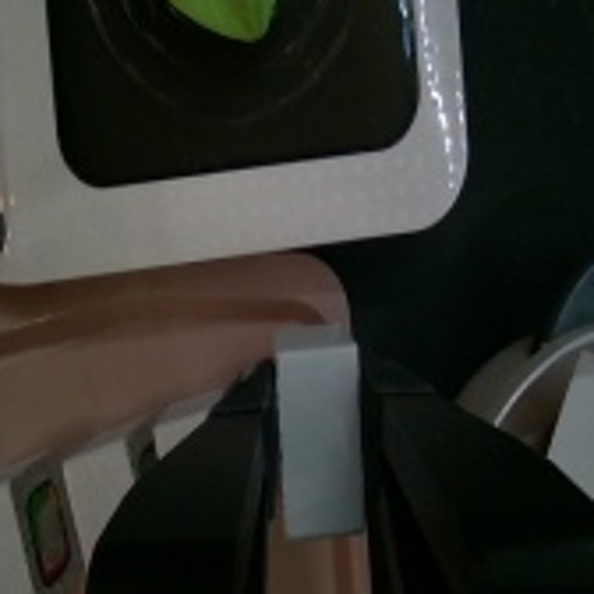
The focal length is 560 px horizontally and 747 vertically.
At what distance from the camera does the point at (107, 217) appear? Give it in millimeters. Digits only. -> 185
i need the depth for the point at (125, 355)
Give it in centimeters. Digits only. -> 21.2
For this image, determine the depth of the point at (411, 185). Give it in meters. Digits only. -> 0.190
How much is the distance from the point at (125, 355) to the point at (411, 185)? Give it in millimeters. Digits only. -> 116
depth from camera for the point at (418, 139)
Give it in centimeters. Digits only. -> 19.1
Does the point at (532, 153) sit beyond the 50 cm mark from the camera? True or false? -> false
